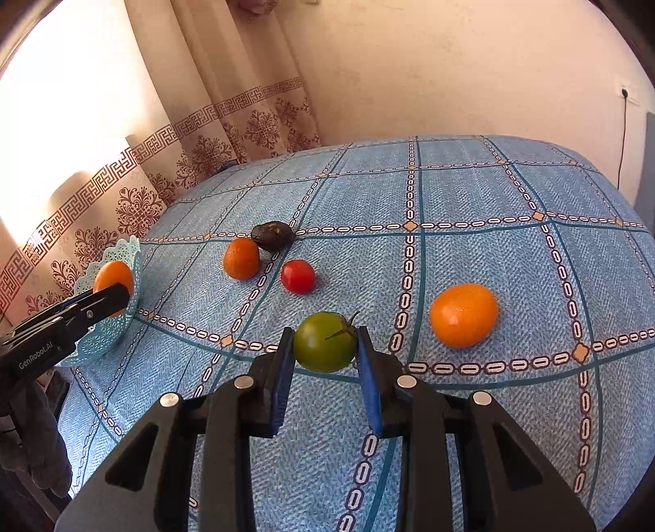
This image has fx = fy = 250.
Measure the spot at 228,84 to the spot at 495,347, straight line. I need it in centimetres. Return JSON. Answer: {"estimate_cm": 82.8}
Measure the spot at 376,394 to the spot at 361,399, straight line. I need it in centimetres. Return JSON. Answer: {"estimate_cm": 6.2}
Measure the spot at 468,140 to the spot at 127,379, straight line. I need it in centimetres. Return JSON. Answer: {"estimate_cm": 55.2}
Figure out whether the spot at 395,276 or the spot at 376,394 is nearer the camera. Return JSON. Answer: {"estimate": "spot at 376,394"}
